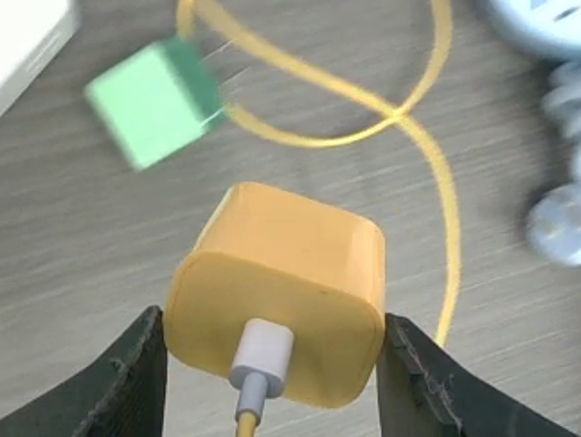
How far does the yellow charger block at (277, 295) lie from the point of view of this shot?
Approximately 13.3 cm.
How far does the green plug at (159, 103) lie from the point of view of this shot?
Approximately 28.2 cm.
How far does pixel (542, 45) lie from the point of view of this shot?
Approximately 32.6 cm.
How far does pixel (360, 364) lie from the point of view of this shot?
Approximately 13.5 cm.
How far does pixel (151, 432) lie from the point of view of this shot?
Approximately 12.3 cm.
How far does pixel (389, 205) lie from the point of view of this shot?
Approximately 33.6 cm.
